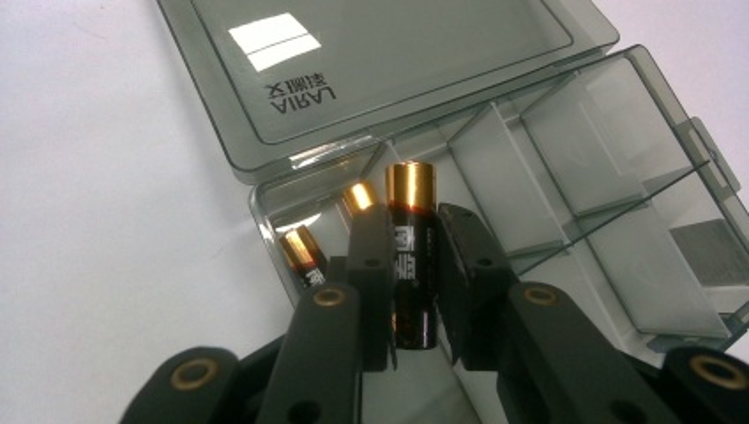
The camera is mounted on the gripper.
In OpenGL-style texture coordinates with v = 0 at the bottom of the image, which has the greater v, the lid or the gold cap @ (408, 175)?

the lid

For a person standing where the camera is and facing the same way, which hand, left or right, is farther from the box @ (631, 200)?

left

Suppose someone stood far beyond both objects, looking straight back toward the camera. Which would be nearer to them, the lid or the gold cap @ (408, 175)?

the lid

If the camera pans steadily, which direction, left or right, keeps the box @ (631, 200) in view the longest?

right

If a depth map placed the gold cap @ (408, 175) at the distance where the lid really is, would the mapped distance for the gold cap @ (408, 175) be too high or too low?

too high

